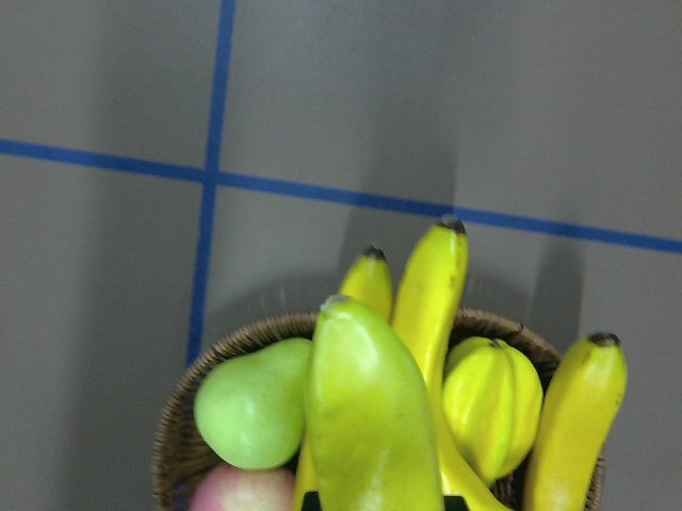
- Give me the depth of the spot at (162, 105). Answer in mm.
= 350
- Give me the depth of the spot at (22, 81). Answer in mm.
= 349
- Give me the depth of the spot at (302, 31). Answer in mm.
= 351
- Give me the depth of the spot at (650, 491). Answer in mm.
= 389
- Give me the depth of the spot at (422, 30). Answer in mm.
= 353
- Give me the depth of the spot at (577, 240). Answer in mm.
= 373
